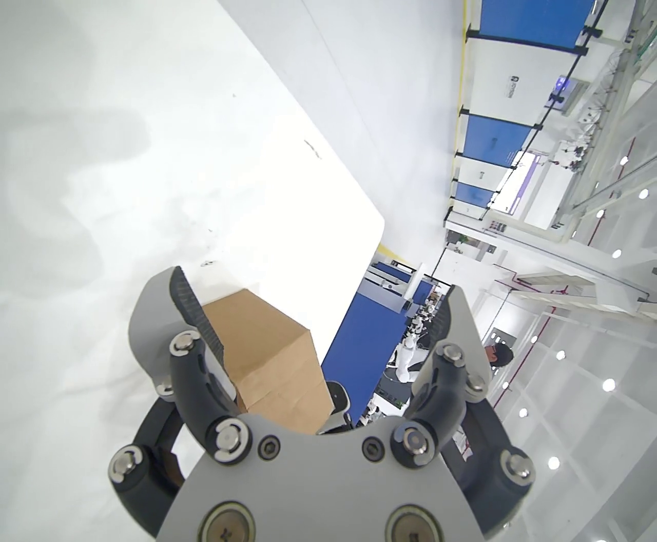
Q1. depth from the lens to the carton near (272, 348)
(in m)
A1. ~0.184 m

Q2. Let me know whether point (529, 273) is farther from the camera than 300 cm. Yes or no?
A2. yes

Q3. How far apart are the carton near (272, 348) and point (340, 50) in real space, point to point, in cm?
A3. ~149.0 cm

